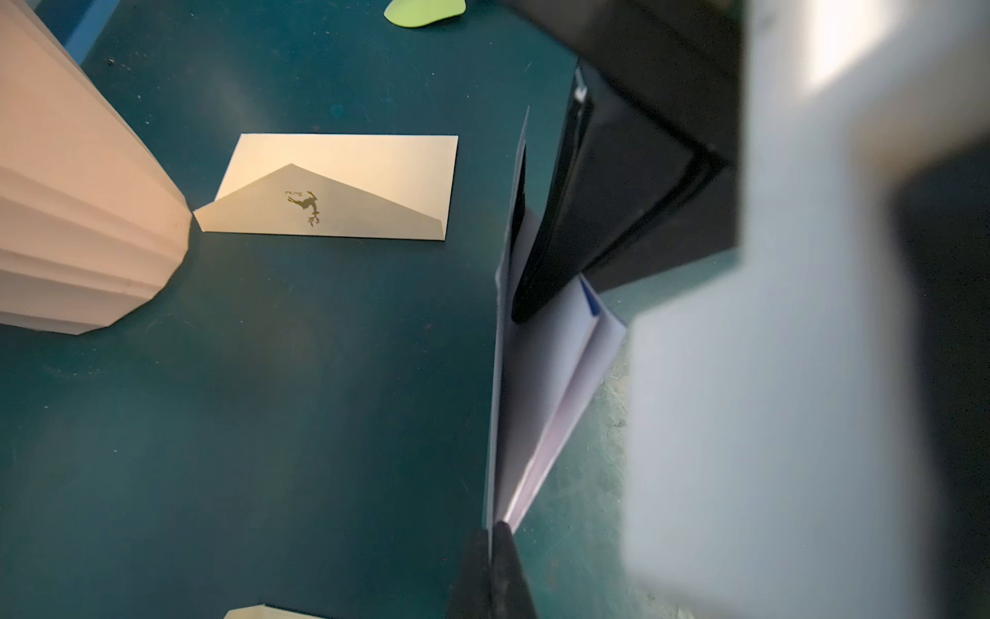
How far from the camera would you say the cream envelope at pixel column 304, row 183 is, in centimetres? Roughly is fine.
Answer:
27 centimetres, roughly.
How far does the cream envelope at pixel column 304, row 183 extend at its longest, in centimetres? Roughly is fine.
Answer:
Maybe 21 centimetres.
